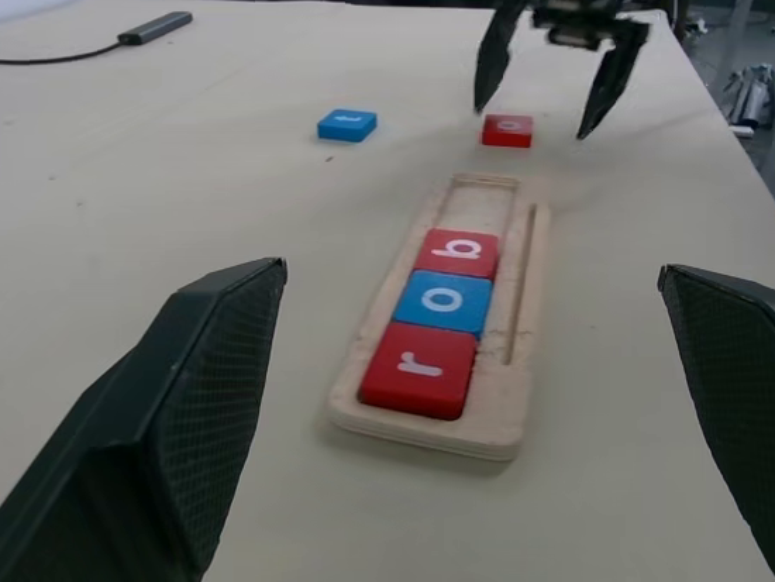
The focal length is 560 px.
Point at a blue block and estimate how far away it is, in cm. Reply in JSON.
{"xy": [440, 300], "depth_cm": 21.6}
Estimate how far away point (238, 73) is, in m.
0.502
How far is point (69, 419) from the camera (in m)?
0.059
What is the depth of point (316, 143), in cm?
36.8
